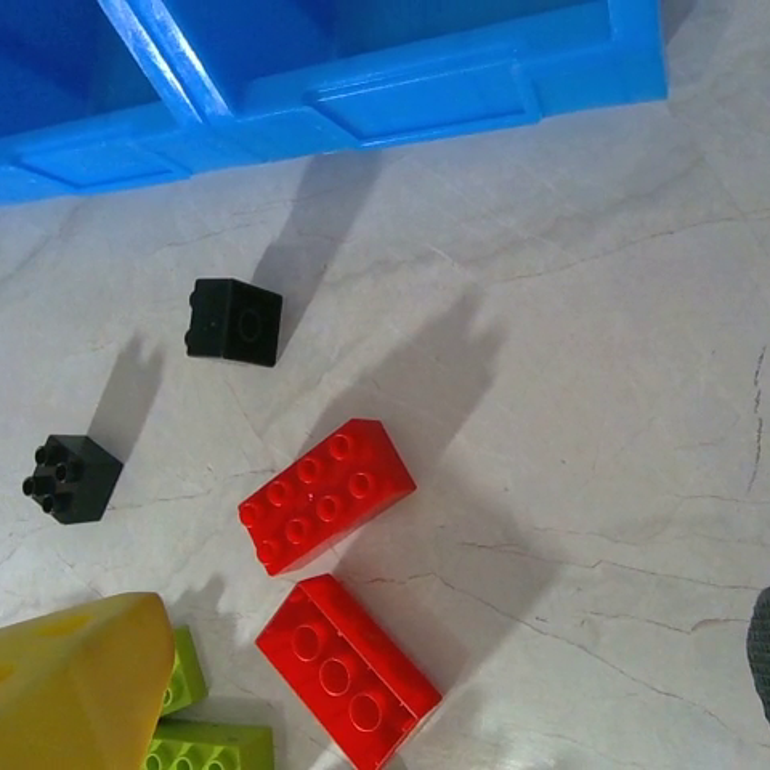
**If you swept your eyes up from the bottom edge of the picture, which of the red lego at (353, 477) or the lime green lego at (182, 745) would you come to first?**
the lime green lego

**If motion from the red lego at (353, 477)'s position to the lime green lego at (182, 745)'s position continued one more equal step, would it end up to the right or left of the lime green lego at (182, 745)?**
left

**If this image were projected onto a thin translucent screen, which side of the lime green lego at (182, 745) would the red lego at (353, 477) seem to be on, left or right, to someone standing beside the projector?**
right

